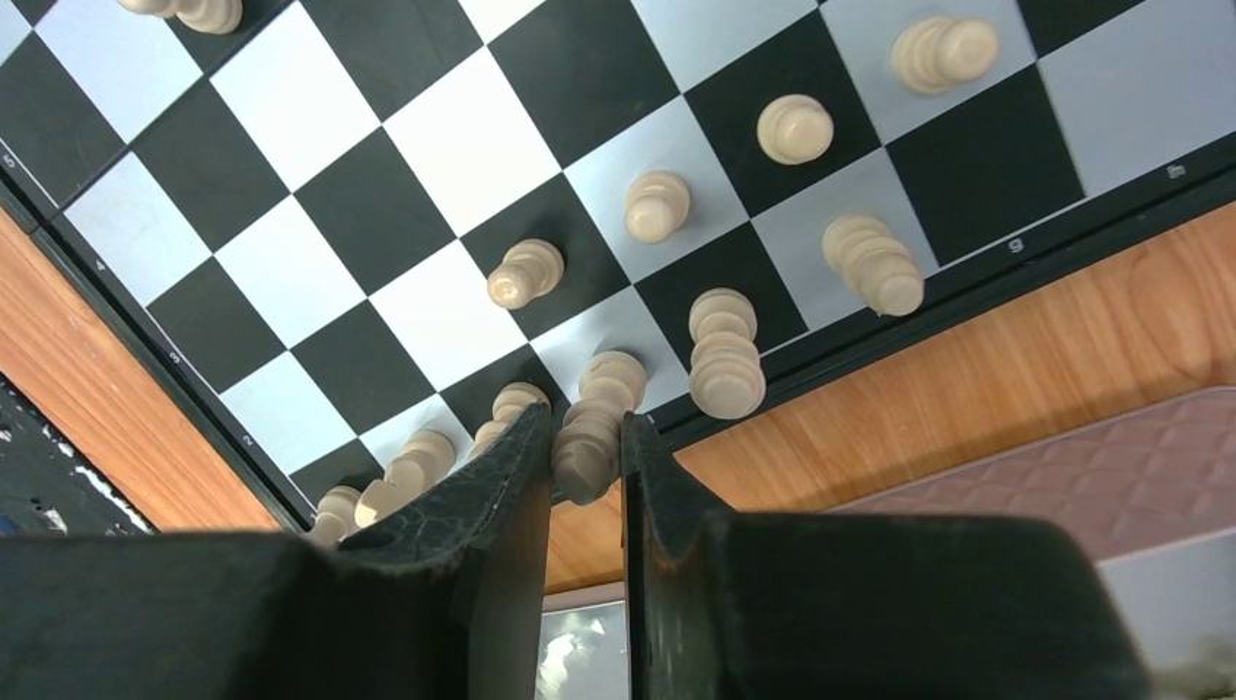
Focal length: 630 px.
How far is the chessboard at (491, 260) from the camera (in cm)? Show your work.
True span ≈ 29.6 cm
Endpoints: (57, 260), (1092, 260)
Span in the image = 1092 − 57 = 1035 px
Distance = focal length × true span ÷ span in the image = 630 × 29.6 ÷ 1035 = 18.0 cm
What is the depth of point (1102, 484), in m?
0.17
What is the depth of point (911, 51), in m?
0.14
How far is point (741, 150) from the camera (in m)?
0.15
